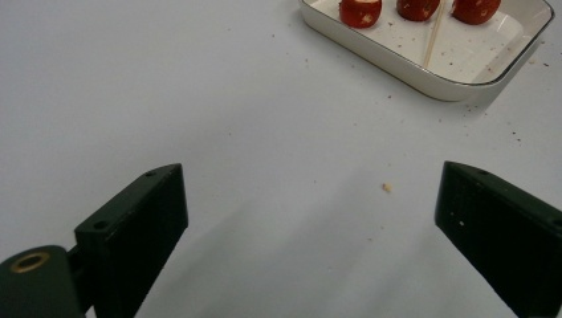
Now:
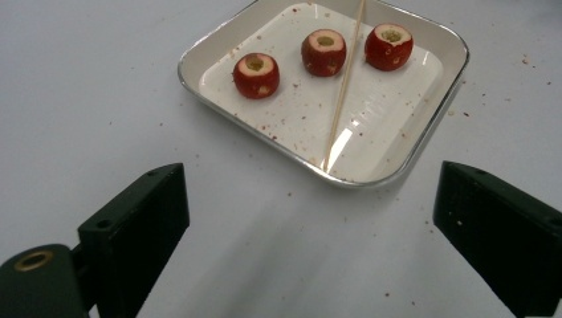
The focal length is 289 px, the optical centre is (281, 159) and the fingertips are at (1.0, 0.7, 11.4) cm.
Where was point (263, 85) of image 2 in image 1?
[368, 13]
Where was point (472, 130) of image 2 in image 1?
[549, 79]
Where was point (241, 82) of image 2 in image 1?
[348, 9]
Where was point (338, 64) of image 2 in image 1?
[432, 9]
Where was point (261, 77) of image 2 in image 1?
[369, 4]
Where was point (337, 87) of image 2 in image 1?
[427, 30]
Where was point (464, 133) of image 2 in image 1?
[542, 81]
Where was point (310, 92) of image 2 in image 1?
[404, 30]
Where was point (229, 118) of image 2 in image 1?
[335, 36]
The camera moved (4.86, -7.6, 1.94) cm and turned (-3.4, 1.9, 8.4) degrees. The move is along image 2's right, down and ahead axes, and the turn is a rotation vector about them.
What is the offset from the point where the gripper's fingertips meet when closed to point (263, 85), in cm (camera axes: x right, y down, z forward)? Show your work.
Same point in image 1: (368, 13)
Lens distortion: small
Without the rotation = (368, 13) rotated by (3.4, -1.9, -8.4) degrees = (336, -19)
Disparity in y = -19 - 85 = -104 px
Pixels from centre = -19 - 159 = -178 px
Depth = (focal length × move down - pixels from centre × move ahead) / disparity = (289 × (-7.6) - (-178) × 1.94) / (-104) = (-2196.4 - (-345.32)) / (-104) = -1851.08 / (-104) = 17.8 cm
Right of the camera = (x - centre x) × depth / focal length = (263 - 281) × 17.8 / 289 = -1.1 cm
Down from the camera = (y - centre y) × depth / focal length = (85 - 159) × 17.8 / 289 = -4.6 cm
Offset = (right, down, depth) - fingertips = (-1.1, -4.6, 17.8) - (1.0, 0.7, 11.4) = (-2.1, -5.3, 6.4) cm
Between the fingers? no
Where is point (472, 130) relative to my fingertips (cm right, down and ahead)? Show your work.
Same point in image 1: (549, 79)
Lens distortion: small
Without the rotation = (549, 79) rotated by (3.4, -1.9, -8.4) degrees = (522, 25)
Disparity in y = 25 - 130 = -105 px
Pixels from centre = 25 - 159 = -134 px
Depth = (focal length × move down - pixels from centre × move ahead) / disparity = (289 × (-7.6) - (-134) × 1.94) / (-105) = (-2196.4 - (-259.96)) / (-105) = -1936.44 / (-105) = 18.4 cm
Right of the camera ≈ 12.3 cm
Down from the camera ≈ -1.9 cm
Offset = (right, down, depth) - fingertips = (12.3, -1.9, 18.4) - (1.0, 0.7, 11.4) = (11.3, -2.6, 7.0) cm
Between the fingers? no
